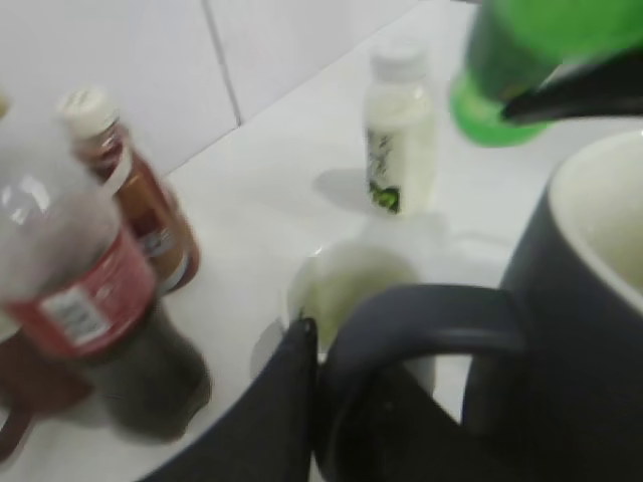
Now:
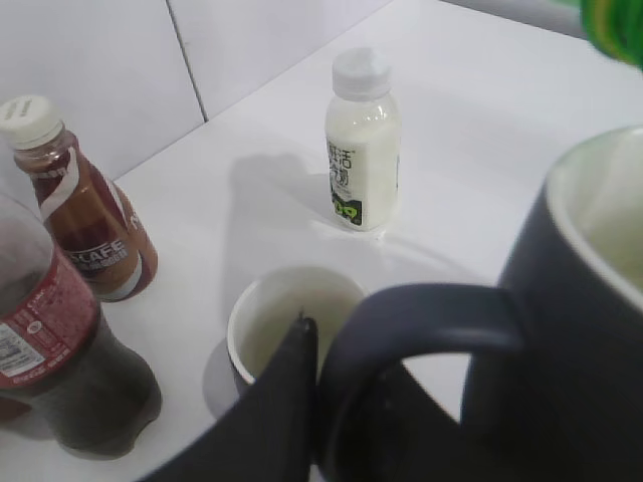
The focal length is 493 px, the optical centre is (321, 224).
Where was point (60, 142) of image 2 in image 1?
[114, 132]
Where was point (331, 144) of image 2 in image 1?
[369, 131]
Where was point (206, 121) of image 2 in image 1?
[240, 123]
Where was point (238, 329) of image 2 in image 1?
[290, 304]
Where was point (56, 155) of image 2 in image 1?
[110, 144]
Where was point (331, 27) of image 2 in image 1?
[358, 30]
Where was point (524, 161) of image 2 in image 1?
[563, 147]
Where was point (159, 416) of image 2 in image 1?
[209, 403]
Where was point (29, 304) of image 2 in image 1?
[98, 270]
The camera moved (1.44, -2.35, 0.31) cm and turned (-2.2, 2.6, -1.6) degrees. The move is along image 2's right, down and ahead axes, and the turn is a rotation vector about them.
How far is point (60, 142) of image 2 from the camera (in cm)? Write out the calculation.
In image 1: (114, 132)
Lens distortion: small
Corrected for the turn = (114, 132) rotated by (2.2, -2.6, 1.6) degrees = (88, 104)
Disparity in y = 104 - 142 = -38 px
Pixels from centre = 104 - 224 = -120 px
Depth = (focal length × move down - pixels from centre × move ahead) / disparity = (493 × (-2.35) - (-120) × 0.31) / (-38) = (-1158.55 - (-37.2)) / (-38) = -1121.35 / (-38) = 29.5 cm
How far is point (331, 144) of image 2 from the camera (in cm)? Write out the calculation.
In image 1: (369, 131)
Lens distortion: small
Corrected for the turn = (369, 131) rotated by (2.2, -2.6, 1.6) degrees = (350, 113)
Disparity in y = 113 - 144 = -31 px
Pixels from centre = 113 - 224 = -111 px
Depth = (focal length × move down - pixels from centre × move ahead) / disparity = (493 × (-2.35) - (-111) × 0.31) / (-31) = (-1158.55 - (-34.41)) / (-31) = -1124.14 / (-31) = 36.3 cm
